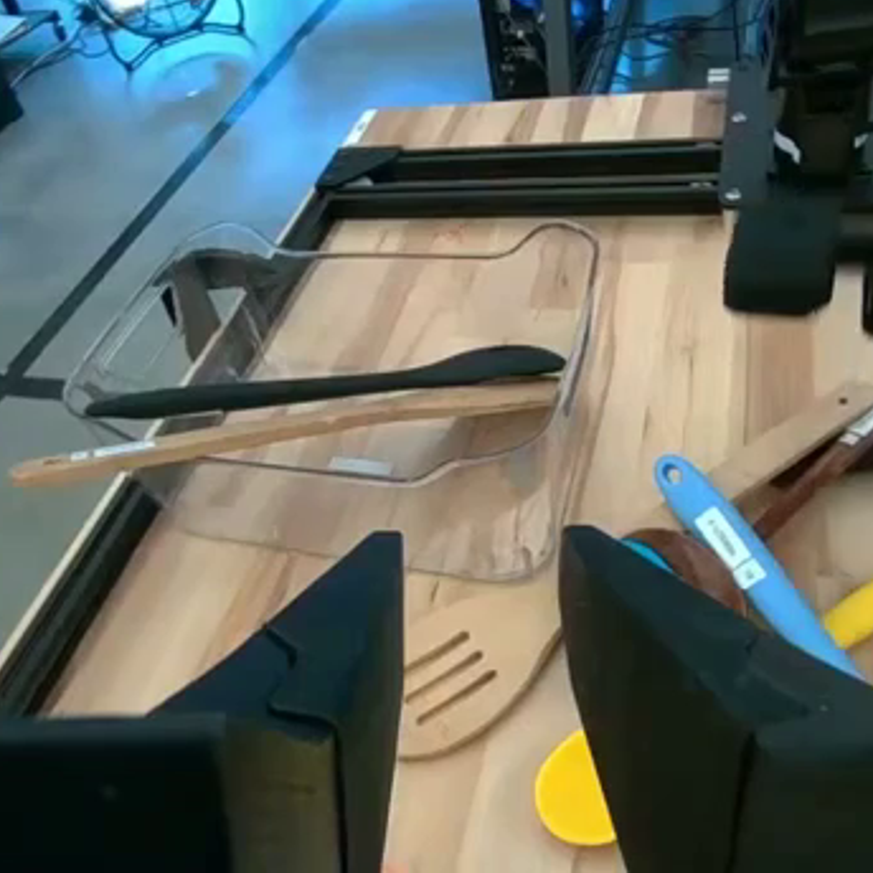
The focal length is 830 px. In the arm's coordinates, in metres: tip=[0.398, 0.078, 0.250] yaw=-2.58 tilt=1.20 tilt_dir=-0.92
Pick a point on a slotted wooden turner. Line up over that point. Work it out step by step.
Slotted wooden turner: pixel (478, 645)
Going straight down, the gripper lands: below the image
Error right in the image ≈ -0.035 m
Error up in the image ≈ 0.147 m
Image right, in the arm's axes = (cos(yaw), sin(yaw)) = (cos(-2.58), sin(-2.58)) = (-0.846, -0.533)
Image up, in the arm's axes = (-sin(yaw), cos(yaw)) = (0.533, -0.846)
Move = error right × image right + error up × image up = -0.035 × (-0.846, -0.533) + 0.147 × (0.533, -0.846) = (0.108, -0.106) m
Target = tip + move = (0.398, 0.078) + (0.108, -0.106) = (0.506, -0.028) m
Length of the move = √(0.108² + (-0.106)²) = 0.151 m
Lined up already (within 0.02 m)? 0.151 ≥ 0.02, so no
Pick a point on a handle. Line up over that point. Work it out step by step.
Handle: pixel (704, 508)
Going straight down, the gripper lands: below the image
Error right in the image ≈ 0.077 m
Error up in the image ≈ 0.184 m
Image right, in the arm's axes = (cos(yaw), sin(yaw)) = (cos(-2.58), sin(-2.58)) = (-0.846, -0.533)
Image up, in the arm's axes = (-sin(yaw), cos(yaw)) = (0.533, -0.846)
Move = error right × image right + error up × image up = 0.077 × (-0.846, -0.533) + 0.184 × (0.533, -0.846) = (0.033, -0.197) m
Target = tip + move = (0.398, 0.078) + (0.033, -0.197) = (0.431, -0.119) m
Length of the move = √(0.033² + (-0.197)²) = 0.200 m
Lined up already (within 0.02 m)? 0.200 ≥ 0.02, so no
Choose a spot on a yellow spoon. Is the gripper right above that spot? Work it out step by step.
Yellow spoon: pixel (569, 798)
Going straight down, the gripper lands: below the image
Error right in the image ≈ -0.003 m
Error up in the image ≈ 0.073 m
Image right, in the arm's axes = (cos(yaw), sin(yaw)) = (cos(-2.58), sin(-2.58)) = (-0.846, -0.533)
Image up, in the arm's axes = (-sin(yaw), cos(yaw)) = (0.533, -0.846)
Move = error right × image right + error up × image up = -0.003 × (-0.846, -0.533) + 0.073 × (0.533, -0.846) = (0.041, -0.060) m
Target = tip + move = (0.398, 0.078) + (0.041, -0.060) = (0.439, 0.018) m
Length of the move = √(0.041² + (-0.060)²) = 0.073 m
Lined up (within 0.02 m)? 0.073 ≥ 0.02, so no
